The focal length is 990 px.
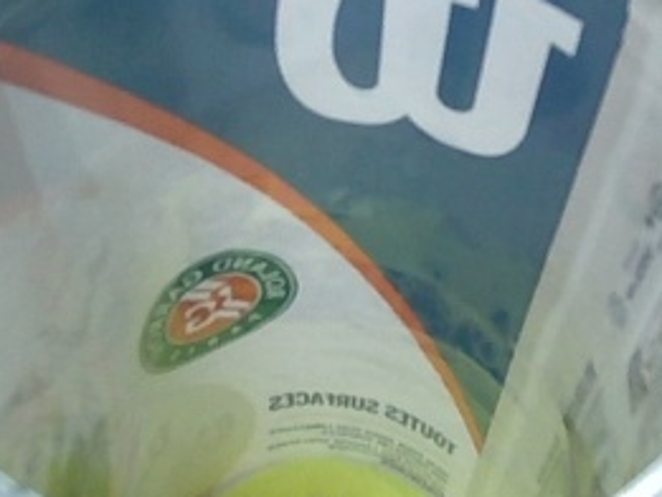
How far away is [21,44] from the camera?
134 millimetres

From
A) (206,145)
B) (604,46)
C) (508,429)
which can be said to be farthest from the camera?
(508,429)

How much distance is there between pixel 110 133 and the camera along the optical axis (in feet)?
0.504

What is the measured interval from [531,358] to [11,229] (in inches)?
3.59

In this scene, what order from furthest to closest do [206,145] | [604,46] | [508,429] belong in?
[508,429] > [206,145] > [604,46]

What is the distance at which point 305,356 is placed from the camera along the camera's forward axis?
0.202 m

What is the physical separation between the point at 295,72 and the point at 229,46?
1.2 cm

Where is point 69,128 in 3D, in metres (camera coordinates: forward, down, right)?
(0.148, -0.018, -0.039)

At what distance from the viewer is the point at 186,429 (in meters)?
0.205

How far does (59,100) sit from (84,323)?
41mm

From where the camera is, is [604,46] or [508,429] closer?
[604,46]

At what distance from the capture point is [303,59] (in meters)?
0.157

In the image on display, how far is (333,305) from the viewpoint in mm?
192

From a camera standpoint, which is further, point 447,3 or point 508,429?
point 508,429

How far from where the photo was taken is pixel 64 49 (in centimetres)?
14.0

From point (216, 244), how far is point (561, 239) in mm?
61

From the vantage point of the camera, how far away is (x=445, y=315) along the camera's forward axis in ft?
0.615

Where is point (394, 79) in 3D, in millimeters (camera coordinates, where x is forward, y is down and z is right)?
(157, -27, 10)

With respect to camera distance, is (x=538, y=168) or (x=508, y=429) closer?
(x=538, y=168)

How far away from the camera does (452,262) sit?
0.178 m

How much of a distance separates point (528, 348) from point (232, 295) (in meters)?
0.055

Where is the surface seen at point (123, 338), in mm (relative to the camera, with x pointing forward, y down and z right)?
(177, 15, -36)

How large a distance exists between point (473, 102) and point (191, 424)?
0.091 m
